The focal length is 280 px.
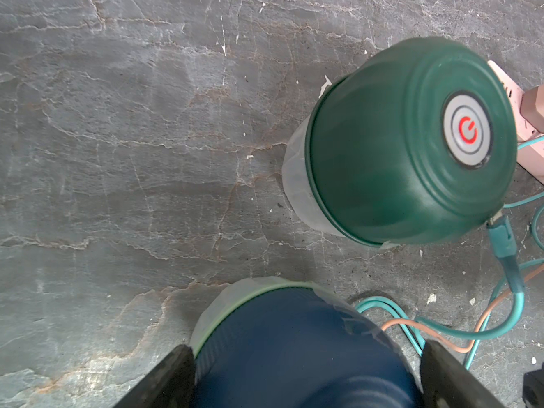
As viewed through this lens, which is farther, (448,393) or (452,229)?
(452,229)

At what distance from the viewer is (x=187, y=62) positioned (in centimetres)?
18.2

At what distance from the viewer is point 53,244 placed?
0.158 metres

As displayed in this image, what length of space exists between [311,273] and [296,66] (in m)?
0.142

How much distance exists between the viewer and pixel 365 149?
10.1 centimetres

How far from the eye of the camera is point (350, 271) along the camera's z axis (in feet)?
0.670

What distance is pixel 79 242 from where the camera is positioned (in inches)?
6.35

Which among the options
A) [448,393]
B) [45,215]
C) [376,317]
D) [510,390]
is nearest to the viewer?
[448,393]

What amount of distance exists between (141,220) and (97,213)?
0.022 meters

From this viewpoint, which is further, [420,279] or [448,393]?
[420,279]

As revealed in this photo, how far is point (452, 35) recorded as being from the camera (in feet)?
0.825

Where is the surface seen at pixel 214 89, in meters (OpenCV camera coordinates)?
(-0.036, -0.070, 0.186)

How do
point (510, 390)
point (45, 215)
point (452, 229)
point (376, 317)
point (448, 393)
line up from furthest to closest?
point (510, 390) → point (376, 317) → point (45, 215) → point (452, 229) → point (448, 393)

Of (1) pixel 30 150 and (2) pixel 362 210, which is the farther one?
(1) pixel 30 150

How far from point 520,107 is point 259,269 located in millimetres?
278

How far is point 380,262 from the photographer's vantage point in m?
0.212

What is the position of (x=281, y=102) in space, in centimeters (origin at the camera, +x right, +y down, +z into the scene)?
(0.8, -6.8, 19.8)

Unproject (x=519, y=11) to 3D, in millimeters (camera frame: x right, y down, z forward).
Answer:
(286, -209, 285)

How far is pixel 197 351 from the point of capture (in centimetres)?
11.2

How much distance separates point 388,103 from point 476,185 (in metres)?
0.046

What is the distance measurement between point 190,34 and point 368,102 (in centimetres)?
13.8

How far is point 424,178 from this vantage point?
92 mm

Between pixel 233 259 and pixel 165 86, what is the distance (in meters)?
0.108
